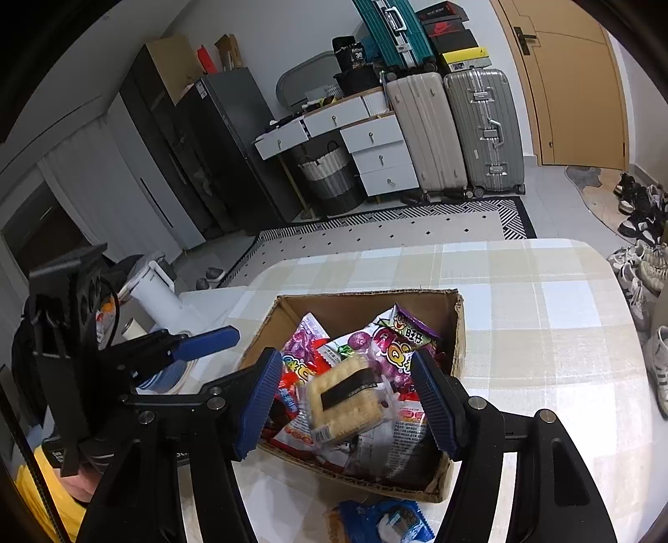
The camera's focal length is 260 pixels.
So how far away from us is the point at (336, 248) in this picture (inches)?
roughly 64 in
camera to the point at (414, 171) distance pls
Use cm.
roughly 149 cm
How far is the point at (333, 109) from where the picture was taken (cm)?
roughly 132 cm
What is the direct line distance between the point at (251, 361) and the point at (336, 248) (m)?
roughly 1.40 m
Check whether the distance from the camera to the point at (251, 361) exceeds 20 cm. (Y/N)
Y
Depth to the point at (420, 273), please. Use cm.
roughly 41 cm
